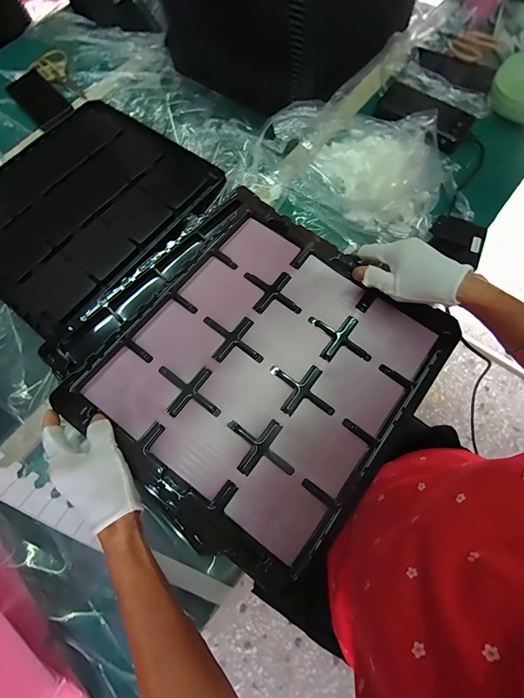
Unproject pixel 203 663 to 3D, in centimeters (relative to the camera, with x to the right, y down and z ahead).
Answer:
(-5.0, 27.0, 27.5)

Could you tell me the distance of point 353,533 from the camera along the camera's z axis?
1.267 ft

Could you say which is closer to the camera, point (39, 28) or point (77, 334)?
point (77, 334)

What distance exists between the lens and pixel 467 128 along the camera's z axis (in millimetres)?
536

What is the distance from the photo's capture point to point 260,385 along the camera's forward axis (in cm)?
38.3

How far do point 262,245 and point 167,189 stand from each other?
217mm

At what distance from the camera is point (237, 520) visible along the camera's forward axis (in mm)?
339

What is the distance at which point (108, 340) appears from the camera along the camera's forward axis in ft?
1.23

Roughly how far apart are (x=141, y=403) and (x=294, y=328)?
205 mm

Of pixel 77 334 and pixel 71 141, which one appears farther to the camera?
pixel 71 141

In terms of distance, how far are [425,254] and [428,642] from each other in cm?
34.8

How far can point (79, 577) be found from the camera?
1.218ft

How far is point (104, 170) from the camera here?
0.55 metres

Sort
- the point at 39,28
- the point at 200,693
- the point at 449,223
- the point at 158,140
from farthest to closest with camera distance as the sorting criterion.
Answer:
the point at 39,28 > the point at 158,140 > the point at 449,223 > the point at 200,693

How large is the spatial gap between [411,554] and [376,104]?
715 mm

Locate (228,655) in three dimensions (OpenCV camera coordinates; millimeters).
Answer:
(-94, 872, 908)

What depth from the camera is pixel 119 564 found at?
0.927 ft

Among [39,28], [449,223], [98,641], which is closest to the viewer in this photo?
[98,641]

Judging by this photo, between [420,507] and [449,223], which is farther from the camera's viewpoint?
[449,223]

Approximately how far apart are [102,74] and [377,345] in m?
0.77

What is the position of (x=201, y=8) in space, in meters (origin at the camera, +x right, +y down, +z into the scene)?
(-0.128, -0.723, 0.679)

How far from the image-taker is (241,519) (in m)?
0.34

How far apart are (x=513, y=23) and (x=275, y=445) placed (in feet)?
2.85
